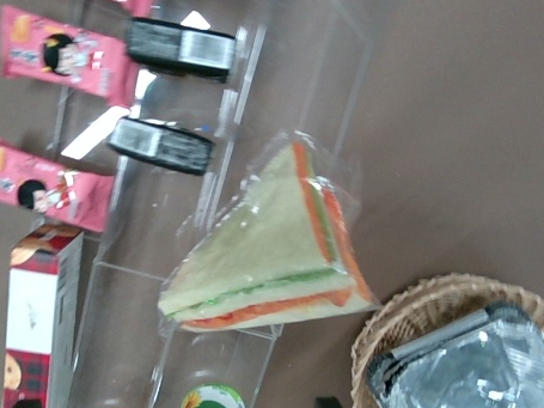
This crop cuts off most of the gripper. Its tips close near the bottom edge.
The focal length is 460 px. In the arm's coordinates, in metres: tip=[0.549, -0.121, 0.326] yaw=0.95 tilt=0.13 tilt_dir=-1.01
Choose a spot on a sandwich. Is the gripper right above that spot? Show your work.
Sandwich: at (276, 263)
Where the gripper would land: (207, 278)
Offset right in the picture ≈ 0.040 m
Offset up in the picture ≈ 0.019 m
Picture right, in the arm's axes = (cos(yaw), sin(yaw)) = (cos(0.95), sin(0.95)) = (0.582, 0.813)
Picture up, in the arm's axes = (-sin(yaw), cos(yaw)) = (-0.813, 0.582)
Move = offset right × picture right + offset up × picture up = 0.040 × (0.582, 0.813) + 0.019 × (-0.813, 0.582) = (0.008, 0.044) m
Goal = tip + move = (0.549, -0.121) + (0.008, 0.044) = (0.557, -0.077) m
Distance to move = √(0.008² + 0.044²) = 0.045 m
Lined up (within 0.02 m)? 0.045 ≥ 0.02, so no
